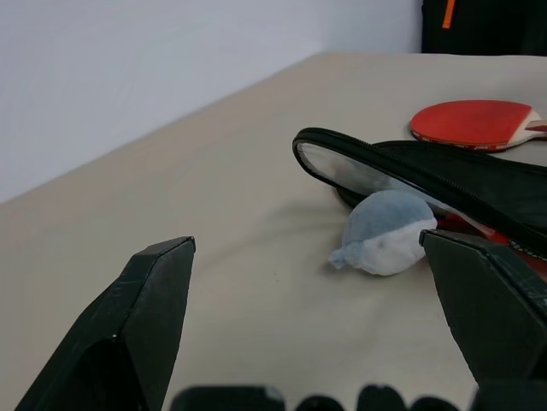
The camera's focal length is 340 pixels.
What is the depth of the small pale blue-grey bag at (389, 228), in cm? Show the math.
True span ≈ 6.0 cm
Edge pixels: (368, 272), (408, 192)
Span in pixels = √((408 − 368)² + (272 − 192)²) = 89 px
Distance = focal length × true span ÷ span in pixels = 340 × 6.0 ÷ 89 = 22.9 cm
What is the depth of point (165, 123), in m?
0.673
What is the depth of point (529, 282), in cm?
6.6
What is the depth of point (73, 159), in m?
0.580
